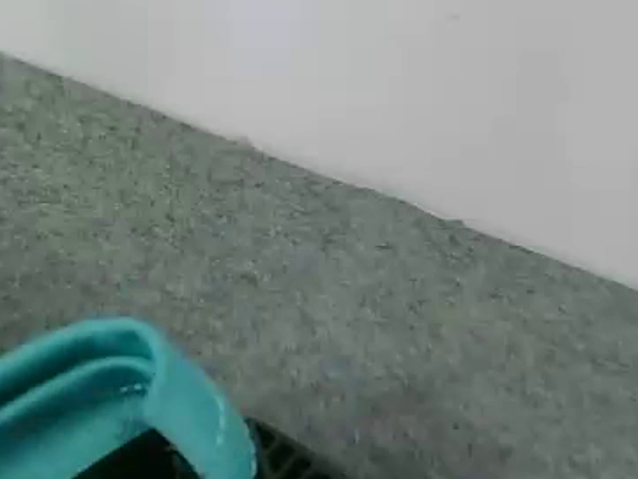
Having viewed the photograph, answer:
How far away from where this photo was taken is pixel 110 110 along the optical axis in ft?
1.598

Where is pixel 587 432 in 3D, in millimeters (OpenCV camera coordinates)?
(156, 112, 465)

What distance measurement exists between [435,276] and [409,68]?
0.126m

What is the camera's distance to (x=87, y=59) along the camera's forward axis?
0.484m

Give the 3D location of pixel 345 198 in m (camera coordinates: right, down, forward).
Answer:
(0.017, -0.025, 0.508)

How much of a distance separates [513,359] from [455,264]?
7.0 cm

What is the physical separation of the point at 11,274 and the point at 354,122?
21.8 cm

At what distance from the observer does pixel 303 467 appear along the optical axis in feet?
0.387

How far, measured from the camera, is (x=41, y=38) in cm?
47.8

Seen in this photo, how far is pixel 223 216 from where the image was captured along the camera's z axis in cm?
46.6

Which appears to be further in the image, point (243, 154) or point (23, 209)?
point (243, 154)

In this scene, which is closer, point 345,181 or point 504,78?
point 504,78

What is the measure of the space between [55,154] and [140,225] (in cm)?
6.6

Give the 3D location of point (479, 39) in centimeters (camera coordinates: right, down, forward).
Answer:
(8.5, -10.6, 44.0)

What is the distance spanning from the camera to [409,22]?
0.439 meters

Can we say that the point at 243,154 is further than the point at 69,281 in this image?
Yes

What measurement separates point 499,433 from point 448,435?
3.3cm

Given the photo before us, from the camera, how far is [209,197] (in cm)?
47.2

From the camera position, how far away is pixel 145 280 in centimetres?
42.4

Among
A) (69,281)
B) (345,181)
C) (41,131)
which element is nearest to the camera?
(69,281)

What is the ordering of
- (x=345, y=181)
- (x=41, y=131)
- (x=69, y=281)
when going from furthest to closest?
1. (x=345, y=181)
2. (x=41, y=131)
3. (x=69, y=281)

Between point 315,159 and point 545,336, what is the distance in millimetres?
181

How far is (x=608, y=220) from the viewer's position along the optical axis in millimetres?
516
